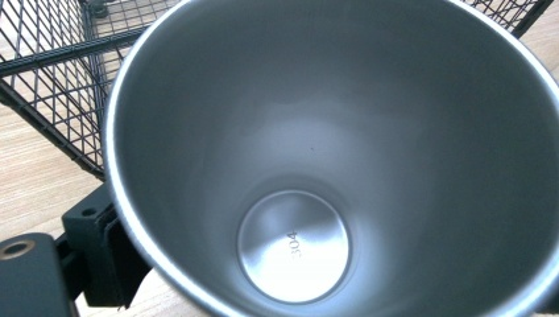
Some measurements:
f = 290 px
distant one of the spot at pixel (67, 149), the spot at pixel (42, 140): The spot at pixel (42, 140).
distant one of the spot at pixel (143, 17), the spot at pixel (11, 131): The spot at pixel (143, 17).
distant one of the spot at pixel (104, 60), the spot at pixel (158, 301): The spot at pixel (104, 60).
measured depth of the spot at pixel (5, 156): 7.6 inches.
the spot at pixel (143, 17)–the spot at pixel (42, 140) distance: 5.3 inches.
line length the spot at pixel (158, 301) to the spot at pixel (5, 156): 5.9 inches.
